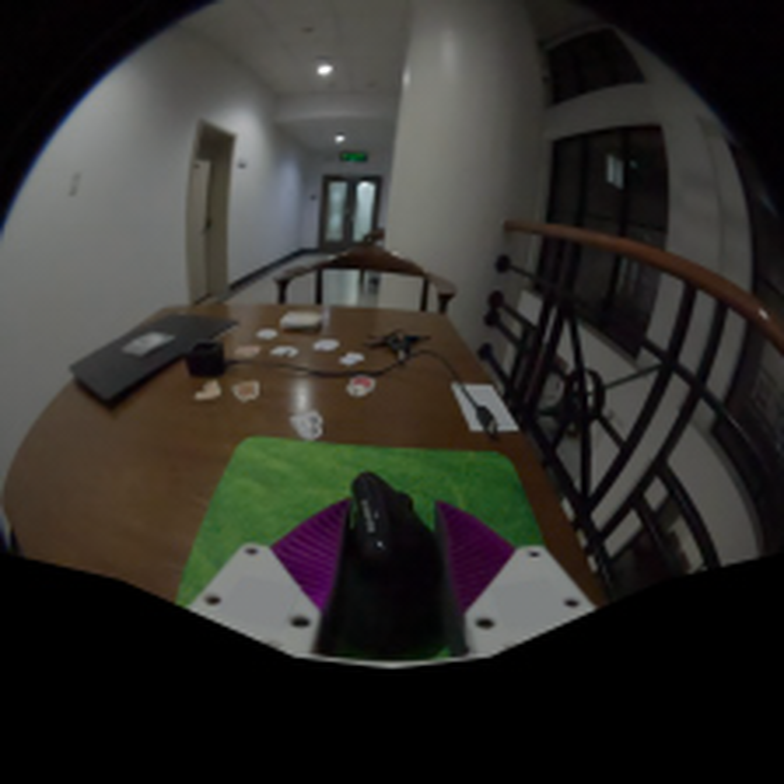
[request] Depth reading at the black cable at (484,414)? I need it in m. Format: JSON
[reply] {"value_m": 0.332}
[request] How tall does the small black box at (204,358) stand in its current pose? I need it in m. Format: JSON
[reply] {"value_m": 0.033}
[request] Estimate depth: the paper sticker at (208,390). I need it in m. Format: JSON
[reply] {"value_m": 0.326}
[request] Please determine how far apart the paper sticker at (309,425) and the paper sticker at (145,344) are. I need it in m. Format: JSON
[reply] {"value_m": 0.364}
